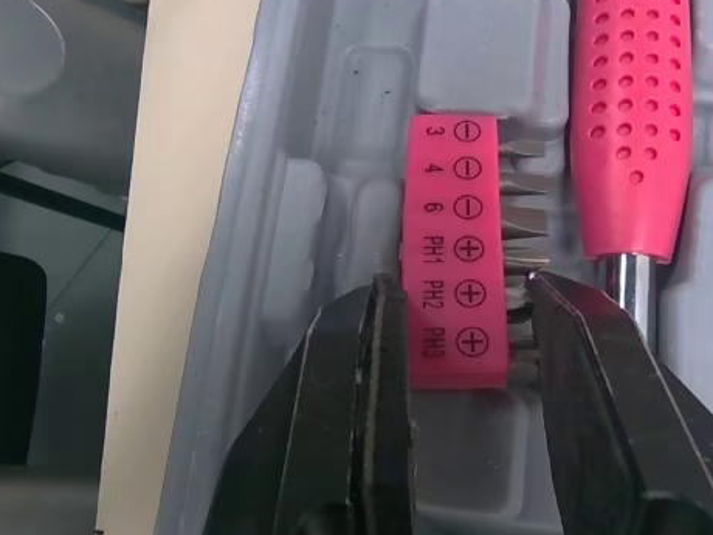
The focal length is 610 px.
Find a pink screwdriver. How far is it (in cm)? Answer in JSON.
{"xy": [631, 87], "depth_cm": 10.6}
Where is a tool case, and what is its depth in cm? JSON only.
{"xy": [307, 227], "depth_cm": 11.2}
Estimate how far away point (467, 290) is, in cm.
10.0
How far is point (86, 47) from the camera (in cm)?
30.1
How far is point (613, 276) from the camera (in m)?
0.104
